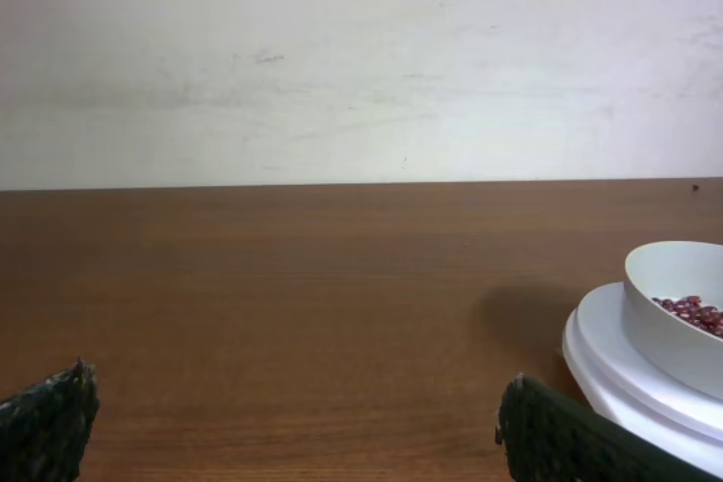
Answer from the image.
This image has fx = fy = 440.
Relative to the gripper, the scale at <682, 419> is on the right.
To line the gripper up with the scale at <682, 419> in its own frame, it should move 8 in right and 5 in down.
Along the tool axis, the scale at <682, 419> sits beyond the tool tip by 4 in.
